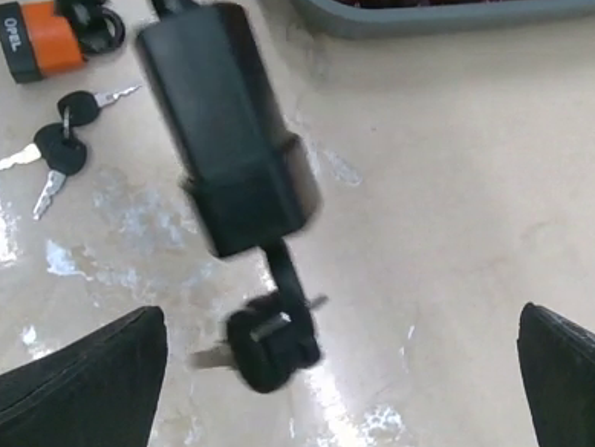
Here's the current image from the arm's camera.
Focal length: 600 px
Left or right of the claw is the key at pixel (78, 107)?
left
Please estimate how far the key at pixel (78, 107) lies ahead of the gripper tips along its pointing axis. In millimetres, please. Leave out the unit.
224
